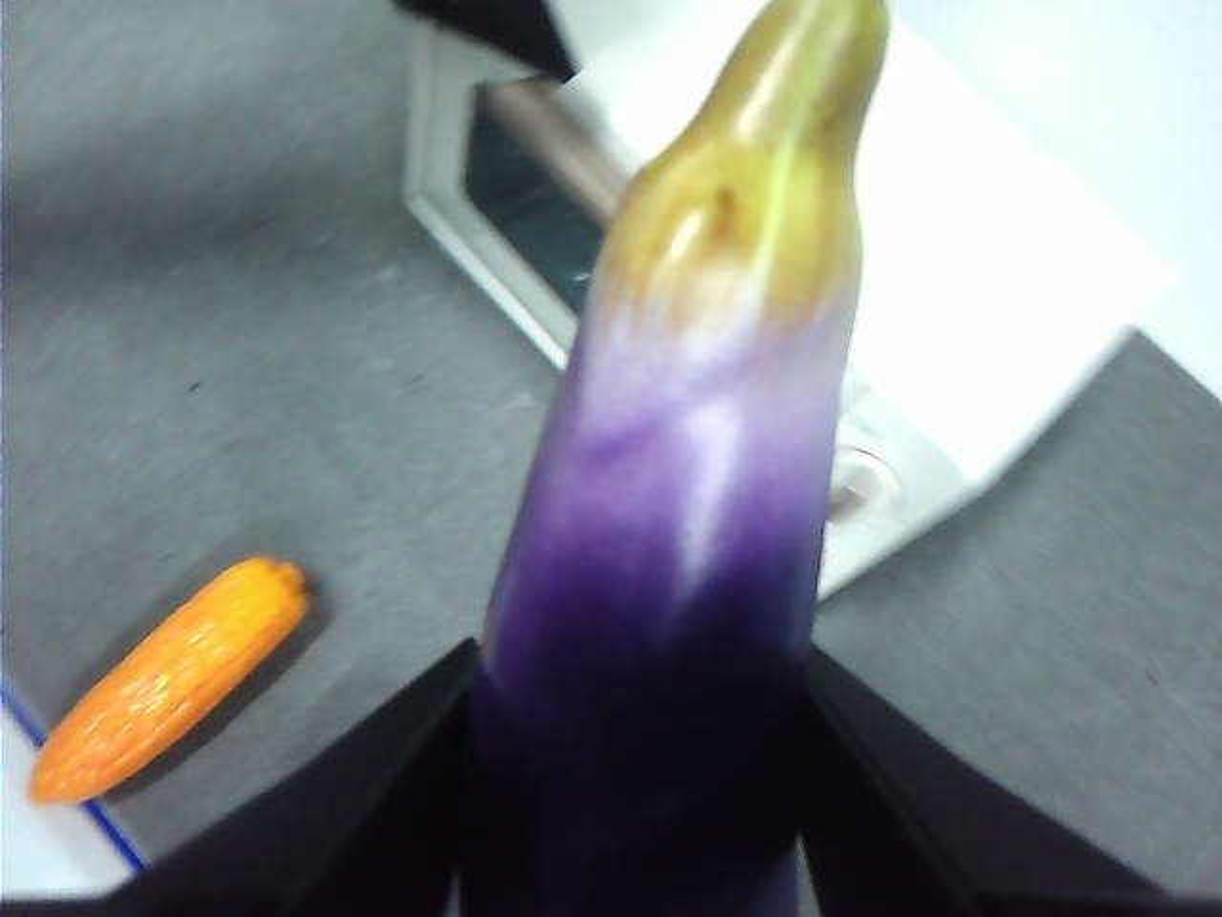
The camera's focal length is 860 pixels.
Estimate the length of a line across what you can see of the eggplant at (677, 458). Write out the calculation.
True size ≈ 3.1 cm
Edge pixels: (540, 446), (829, 472)
Apparent size = √((829 − 540)² + (472 − 446)²) = 290 px
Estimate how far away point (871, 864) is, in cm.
8.3
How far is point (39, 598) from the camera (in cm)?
41.8
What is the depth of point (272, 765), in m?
0.41
